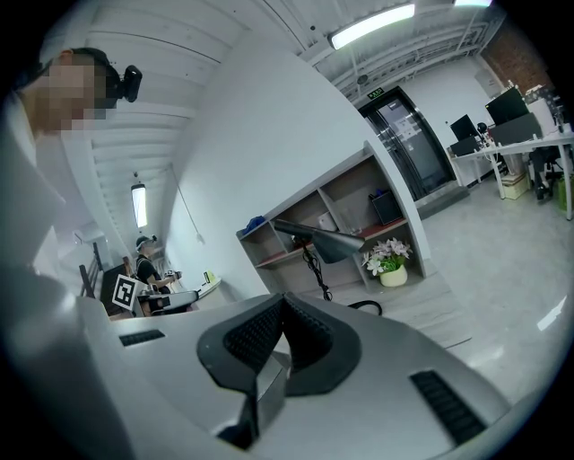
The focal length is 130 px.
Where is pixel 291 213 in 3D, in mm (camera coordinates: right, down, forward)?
(24, -88, 793)

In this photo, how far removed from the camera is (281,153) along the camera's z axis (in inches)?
28.22

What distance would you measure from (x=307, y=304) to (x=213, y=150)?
1.384 metres

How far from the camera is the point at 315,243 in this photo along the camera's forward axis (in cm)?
44.5

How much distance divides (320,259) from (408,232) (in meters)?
0.477

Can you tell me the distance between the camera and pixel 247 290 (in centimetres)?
133.9

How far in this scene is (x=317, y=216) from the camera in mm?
721

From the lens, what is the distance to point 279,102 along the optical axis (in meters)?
0.625

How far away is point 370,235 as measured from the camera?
490 millimetres

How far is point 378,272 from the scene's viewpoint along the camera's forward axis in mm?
509

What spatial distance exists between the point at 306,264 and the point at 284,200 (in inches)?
16.43

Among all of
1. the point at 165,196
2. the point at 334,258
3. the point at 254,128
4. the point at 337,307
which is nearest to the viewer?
the point at 337,307

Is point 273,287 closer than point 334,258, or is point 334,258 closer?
point 334,258

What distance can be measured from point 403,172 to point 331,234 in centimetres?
319.6

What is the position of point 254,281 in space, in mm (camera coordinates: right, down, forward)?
(-320, 508, 1220)

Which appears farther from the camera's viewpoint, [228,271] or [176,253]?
[176,253]

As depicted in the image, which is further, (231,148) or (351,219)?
(231,148)

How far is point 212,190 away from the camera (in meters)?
1.166

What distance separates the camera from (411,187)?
2.238 metres

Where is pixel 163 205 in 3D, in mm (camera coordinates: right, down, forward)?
(-2636, -488, 2258)

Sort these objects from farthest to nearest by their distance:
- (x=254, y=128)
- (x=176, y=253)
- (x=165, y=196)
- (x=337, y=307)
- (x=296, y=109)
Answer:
(x=176, y=253) → (x=165, y=196) → (x=254, y=128) → (x=296, y=109) → (x=337, y=307)

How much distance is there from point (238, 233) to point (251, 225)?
0.160 meters

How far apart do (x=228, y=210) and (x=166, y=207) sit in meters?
2.229
